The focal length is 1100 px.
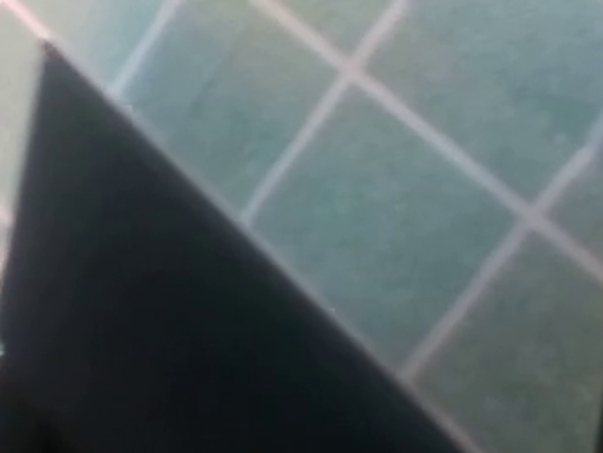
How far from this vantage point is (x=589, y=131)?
0.727 ft

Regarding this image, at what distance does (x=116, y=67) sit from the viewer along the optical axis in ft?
0.929

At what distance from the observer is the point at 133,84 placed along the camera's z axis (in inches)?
11.01

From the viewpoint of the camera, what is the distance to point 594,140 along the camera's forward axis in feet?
0.725

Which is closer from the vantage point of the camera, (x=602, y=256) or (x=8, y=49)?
(x=602, y=256)

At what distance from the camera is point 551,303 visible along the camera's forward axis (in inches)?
8.60

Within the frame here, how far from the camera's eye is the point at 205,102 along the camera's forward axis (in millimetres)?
269

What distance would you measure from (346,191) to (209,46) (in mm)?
55

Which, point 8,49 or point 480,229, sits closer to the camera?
point 480,229

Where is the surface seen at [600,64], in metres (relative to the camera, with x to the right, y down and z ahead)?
(0.060, -0.033, 0.223)

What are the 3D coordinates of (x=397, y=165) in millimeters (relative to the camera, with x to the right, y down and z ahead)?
(21, -13, 241)

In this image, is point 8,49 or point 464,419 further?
point 8,49

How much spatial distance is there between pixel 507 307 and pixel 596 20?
0.199ft

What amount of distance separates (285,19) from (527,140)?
0.224ft

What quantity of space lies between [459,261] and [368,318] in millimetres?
23

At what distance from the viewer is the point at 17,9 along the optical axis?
0.302m

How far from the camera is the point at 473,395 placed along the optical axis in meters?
0.222

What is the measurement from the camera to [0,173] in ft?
0.968

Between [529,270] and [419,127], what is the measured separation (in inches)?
1.60

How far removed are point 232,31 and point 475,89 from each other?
6.6cm

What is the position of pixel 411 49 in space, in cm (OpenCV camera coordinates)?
(2.4, -3.9, 24.4)
